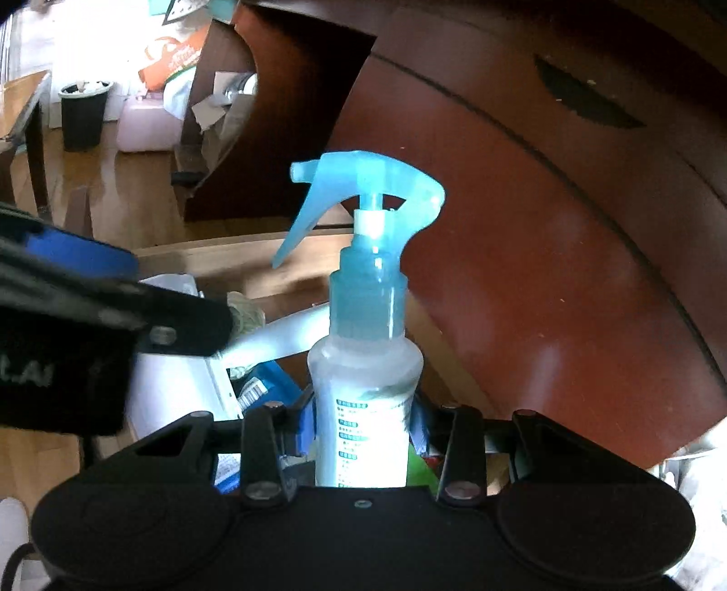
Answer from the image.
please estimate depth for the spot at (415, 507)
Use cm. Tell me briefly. Seen from the camera, the spot at (415, 507) lies at a depth of 5.4 cm.
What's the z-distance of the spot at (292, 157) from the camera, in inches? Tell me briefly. From where the picture was taken, the spot at (292, 157) is about 33.7 in away.
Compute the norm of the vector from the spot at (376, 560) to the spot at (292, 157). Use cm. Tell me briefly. A string stretched from the spot at (376, 560) to the spot at (292, 157) would measure 97.1 cm.
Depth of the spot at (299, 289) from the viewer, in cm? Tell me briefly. The estimated depth of the spot at (299, 289) from the camera is 39.6 cm.
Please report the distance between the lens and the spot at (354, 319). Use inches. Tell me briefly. The spot at (354, 319) lies at roughly 4.3 in from the camera.
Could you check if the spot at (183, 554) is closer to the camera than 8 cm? yes
